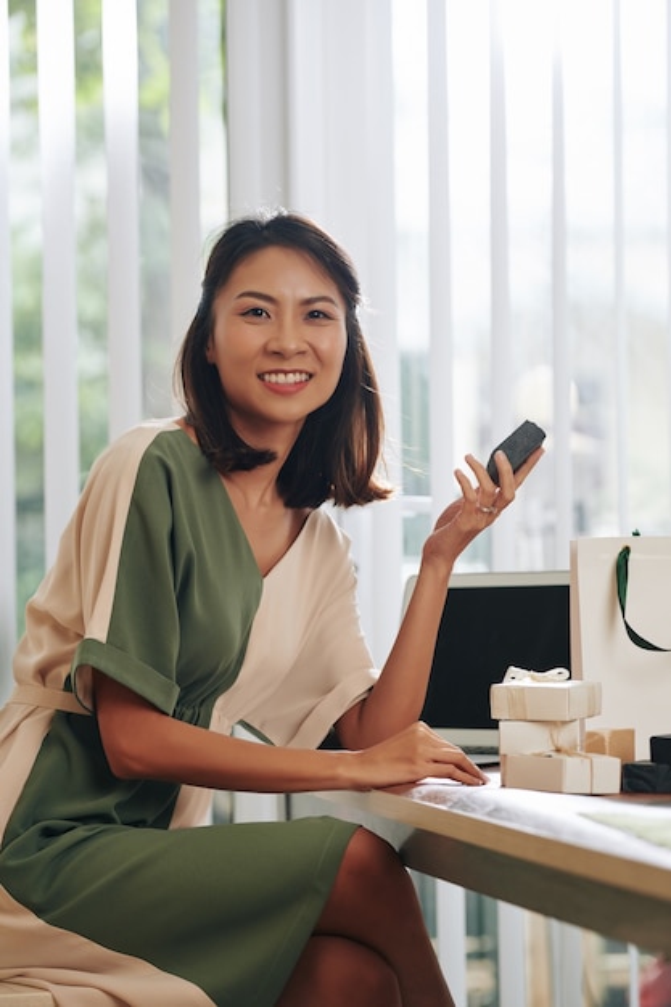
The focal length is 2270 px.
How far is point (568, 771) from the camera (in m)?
1.98
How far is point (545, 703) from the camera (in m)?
2.04
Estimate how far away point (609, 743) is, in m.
2.11
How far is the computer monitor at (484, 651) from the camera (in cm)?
264.6
